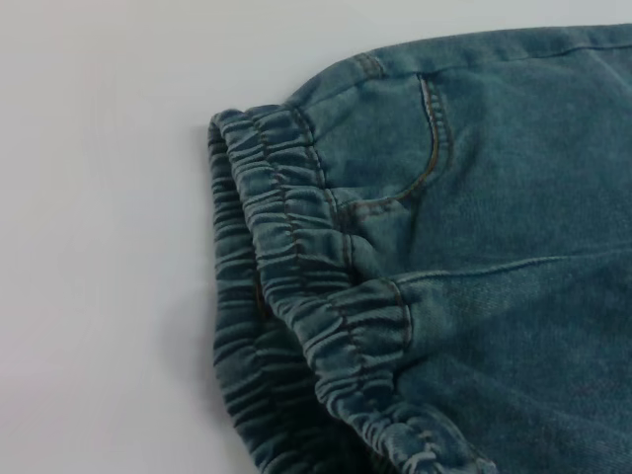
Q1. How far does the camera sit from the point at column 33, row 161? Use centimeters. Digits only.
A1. 28.3

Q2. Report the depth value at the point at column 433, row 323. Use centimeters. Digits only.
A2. 25.2

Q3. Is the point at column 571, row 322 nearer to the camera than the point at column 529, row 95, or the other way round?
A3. point at column 571, row 322

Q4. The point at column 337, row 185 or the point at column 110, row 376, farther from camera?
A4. point at column 337, row 185

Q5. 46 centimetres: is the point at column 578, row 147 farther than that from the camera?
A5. No

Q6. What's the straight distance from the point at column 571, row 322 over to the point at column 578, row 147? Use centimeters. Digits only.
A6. 10.1

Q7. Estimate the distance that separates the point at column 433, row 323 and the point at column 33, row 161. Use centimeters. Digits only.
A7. 19.7

